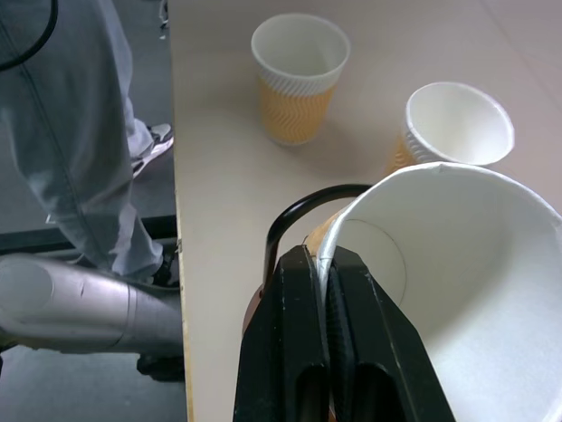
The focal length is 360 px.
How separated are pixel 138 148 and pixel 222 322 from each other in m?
0.97

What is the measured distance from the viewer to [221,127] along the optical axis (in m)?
0.32

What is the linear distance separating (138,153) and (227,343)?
38.52 inches

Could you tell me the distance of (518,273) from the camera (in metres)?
0.11

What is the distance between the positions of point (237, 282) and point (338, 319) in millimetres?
196

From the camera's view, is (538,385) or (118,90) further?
(118,90)

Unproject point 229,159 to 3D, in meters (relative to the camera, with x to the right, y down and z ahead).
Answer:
(-0.044, -0.043, 0.303)

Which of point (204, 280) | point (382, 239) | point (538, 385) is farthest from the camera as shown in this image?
point (204, 280)

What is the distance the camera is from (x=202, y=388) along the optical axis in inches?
8.75

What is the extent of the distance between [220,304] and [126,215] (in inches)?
24.06

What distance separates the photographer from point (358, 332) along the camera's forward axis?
63mm

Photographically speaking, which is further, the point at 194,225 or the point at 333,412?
the point at 194,225

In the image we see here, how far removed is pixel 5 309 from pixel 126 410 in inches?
25.30

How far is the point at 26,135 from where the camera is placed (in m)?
0.51

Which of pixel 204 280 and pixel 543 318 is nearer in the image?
pixel 543 318

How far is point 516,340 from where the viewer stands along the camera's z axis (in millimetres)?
103

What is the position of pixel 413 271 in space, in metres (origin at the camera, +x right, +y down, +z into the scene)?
(0.054, 0.025, 0.146)

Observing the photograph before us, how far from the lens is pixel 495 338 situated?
0.11m

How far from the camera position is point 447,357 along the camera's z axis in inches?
4.85

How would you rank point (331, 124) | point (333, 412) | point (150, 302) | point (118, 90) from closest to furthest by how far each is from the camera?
1. point (333, 412)
2. point (331, 124)
3. point (150, 302)
4. point (118, 90)

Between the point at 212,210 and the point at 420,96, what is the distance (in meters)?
0.17

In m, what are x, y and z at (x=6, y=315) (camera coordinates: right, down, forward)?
(-0.269, 0.103, 0.340)

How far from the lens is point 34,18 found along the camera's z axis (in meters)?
0.39
